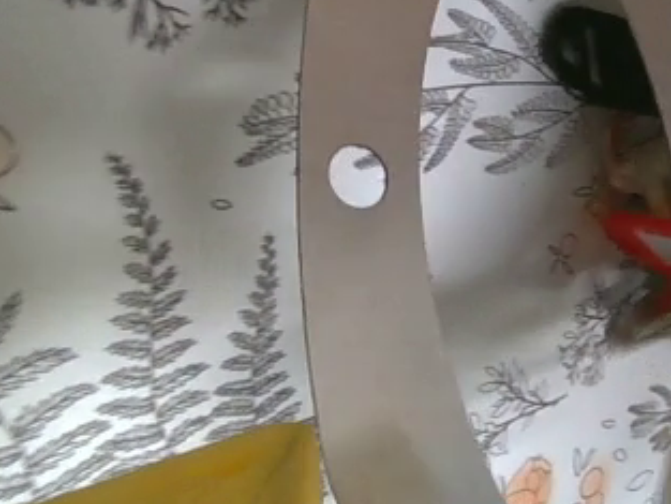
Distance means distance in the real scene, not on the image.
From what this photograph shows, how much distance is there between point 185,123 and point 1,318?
3.5 centimetres

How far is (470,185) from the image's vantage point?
0.162m

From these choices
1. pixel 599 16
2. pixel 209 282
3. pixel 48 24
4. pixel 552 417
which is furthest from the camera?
pixel 552 417

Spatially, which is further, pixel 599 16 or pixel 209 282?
pixel 599 16

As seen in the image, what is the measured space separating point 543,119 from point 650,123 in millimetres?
33

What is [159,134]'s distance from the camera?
12.3cm

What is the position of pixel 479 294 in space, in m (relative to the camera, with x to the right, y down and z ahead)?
(0.029, 0.009, 0.170)

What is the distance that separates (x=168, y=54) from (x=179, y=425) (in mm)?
56

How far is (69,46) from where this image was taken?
0.372 ft

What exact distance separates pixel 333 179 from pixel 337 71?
0.016 metres

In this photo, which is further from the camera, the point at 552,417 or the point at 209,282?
the point at 552,417

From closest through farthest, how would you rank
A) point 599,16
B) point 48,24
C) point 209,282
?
1. point 48,24
2. point 209,282
3. point 599,16

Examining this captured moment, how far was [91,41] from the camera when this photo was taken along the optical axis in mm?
115

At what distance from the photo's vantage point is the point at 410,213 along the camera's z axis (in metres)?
0.121

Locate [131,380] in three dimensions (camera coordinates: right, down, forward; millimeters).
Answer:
(-29, 18, 129)

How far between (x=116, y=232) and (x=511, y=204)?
8.2 centimetres

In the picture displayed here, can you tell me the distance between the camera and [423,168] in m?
0.154

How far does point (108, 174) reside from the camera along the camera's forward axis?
12.0 centimetres

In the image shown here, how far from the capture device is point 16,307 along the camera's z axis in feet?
0.385

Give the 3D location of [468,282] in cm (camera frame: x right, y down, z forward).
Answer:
(2.7, 0.6, 16.7)

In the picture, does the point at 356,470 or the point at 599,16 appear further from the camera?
the point at 599,16

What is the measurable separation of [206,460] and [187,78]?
58mm

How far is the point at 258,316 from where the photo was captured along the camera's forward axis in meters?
0.139
